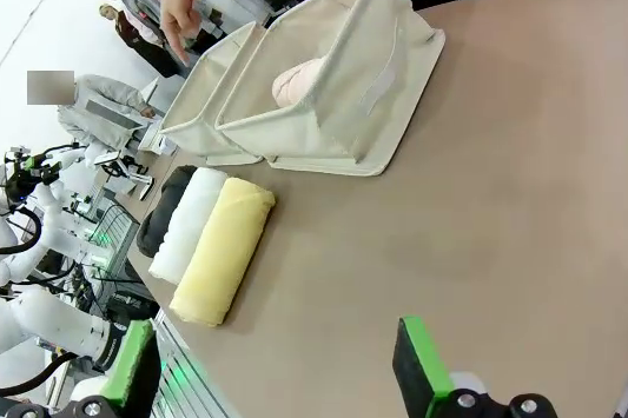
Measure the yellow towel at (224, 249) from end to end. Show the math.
Actual size ~ 20.4 cm
Opposite edges: (193, 320), (254, 185)
Size in the image = sqrt((254 - 193)**2 + (320 - 185)**2) = 148 px
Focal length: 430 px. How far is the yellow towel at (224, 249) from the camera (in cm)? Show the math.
Distance from the camera = focal length * actual size / size in the image = 430 * 20.4 / 148 = 59.3 cm
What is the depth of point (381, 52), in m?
0.437
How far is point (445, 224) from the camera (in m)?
0.370
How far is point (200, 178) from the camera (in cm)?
72.2
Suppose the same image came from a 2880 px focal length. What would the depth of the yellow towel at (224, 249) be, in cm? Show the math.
Distance from the camera = focal length * actual size / size in the image = 2880 * 20.4 / 148 = 397.0 cm
